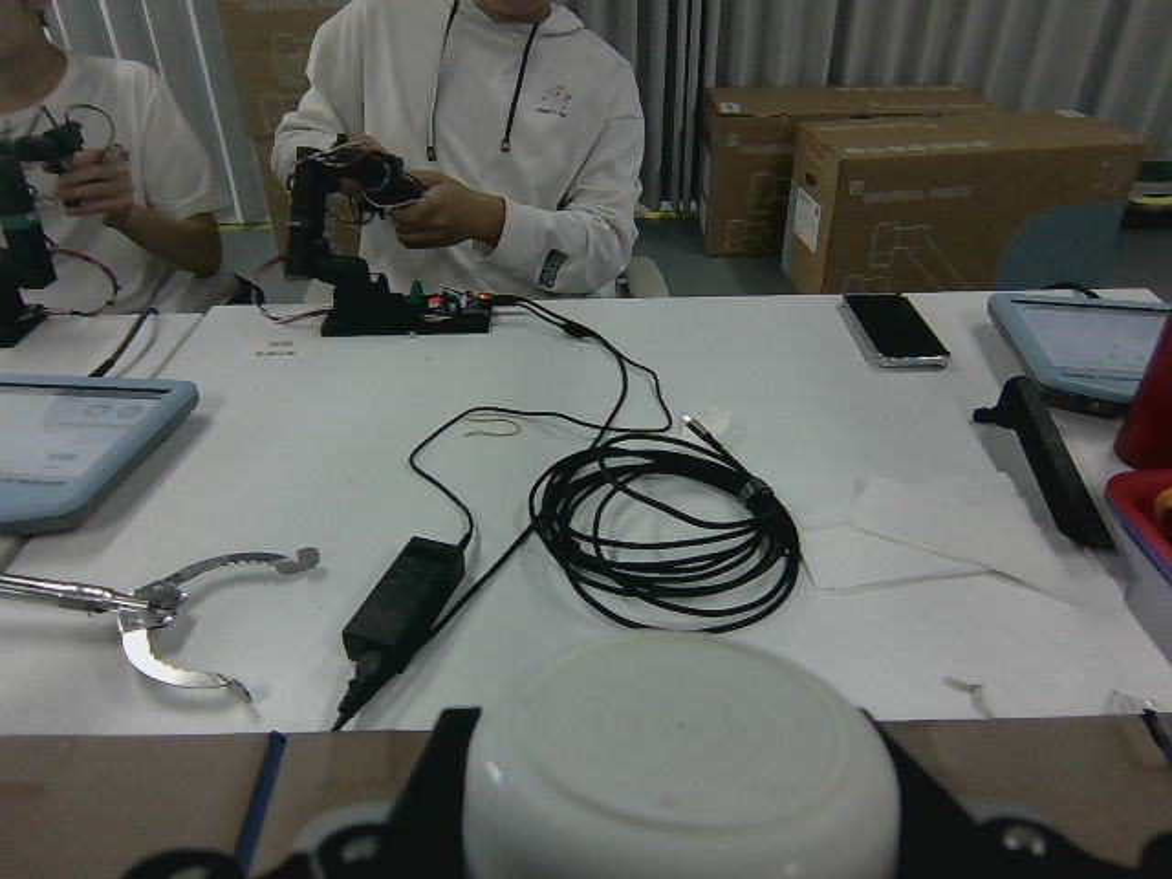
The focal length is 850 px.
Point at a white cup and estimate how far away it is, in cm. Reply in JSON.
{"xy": [656, 755], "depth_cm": 10.9}
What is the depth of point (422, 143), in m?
1.290
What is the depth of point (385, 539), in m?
0.711
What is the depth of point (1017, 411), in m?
0.800
